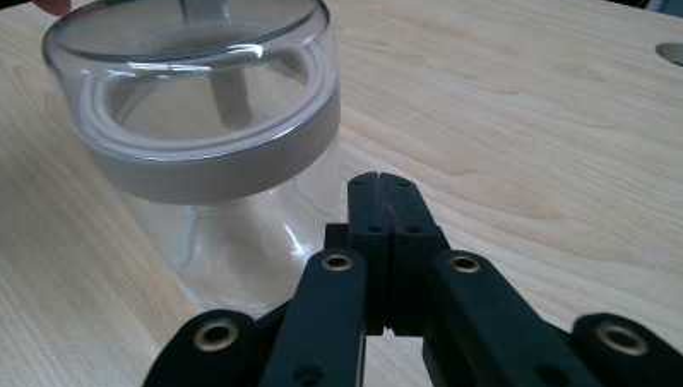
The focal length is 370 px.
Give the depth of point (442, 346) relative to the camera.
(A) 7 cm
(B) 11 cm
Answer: (A)
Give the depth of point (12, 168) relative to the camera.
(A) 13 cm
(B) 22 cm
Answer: (B)
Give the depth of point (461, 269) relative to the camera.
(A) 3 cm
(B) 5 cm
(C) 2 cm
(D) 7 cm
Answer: (D)
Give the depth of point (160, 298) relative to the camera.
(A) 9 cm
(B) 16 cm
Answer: (B)
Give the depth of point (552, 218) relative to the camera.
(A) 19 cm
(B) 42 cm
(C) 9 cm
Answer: (A)
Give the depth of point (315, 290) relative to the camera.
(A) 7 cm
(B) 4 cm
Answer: (A)
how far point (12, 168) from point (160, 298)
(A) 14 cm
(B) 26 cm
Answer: (A)
